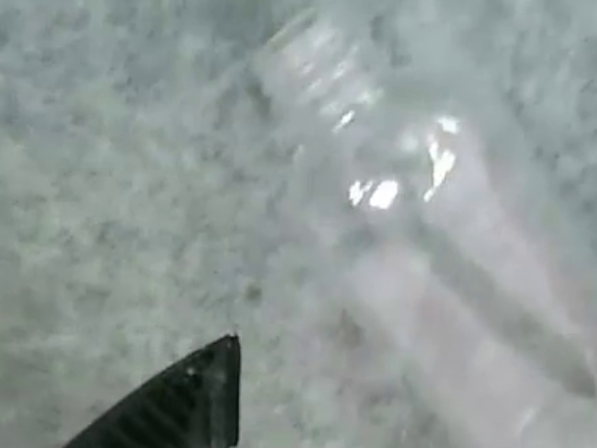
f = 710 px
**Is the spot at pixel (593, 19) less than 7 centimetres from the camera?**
No.

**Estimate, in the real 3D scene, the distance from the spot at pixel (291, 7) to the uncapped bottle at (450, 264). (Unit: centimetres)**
About 6.5 centimetres, straight-line.

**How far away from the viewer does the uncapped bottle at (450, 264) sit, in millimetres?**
Approximately 159 millimetres.

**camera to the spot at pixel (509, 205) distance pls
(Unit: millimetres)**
It's roughly 152 millimetres from the lens.

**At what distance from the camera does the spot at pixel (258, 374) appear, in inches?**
7.1 inches, roughly.

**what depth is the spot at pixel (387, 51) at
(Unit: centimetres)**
About 14.2 centimetres from the camera.

